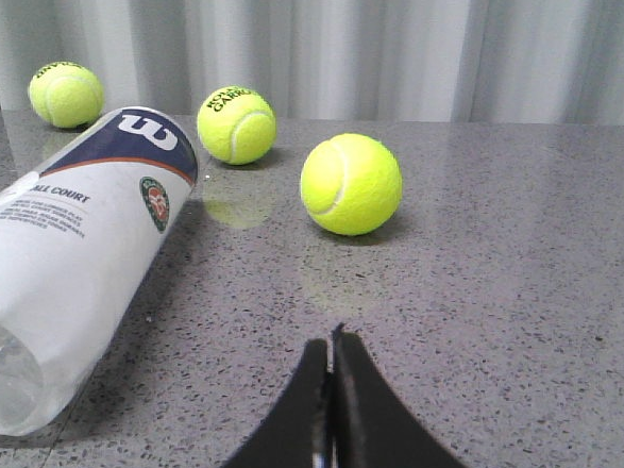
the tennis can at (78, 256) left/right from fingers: 10 centimetres left
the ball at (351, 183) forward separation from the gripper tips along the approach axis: 21 centimetres
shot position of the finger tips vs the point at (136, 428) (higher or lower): higher
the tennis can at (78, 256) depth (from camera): 20 centimetres
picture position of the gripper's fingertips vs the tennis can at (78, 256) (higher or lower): lower
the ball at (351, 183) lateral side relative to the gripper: right
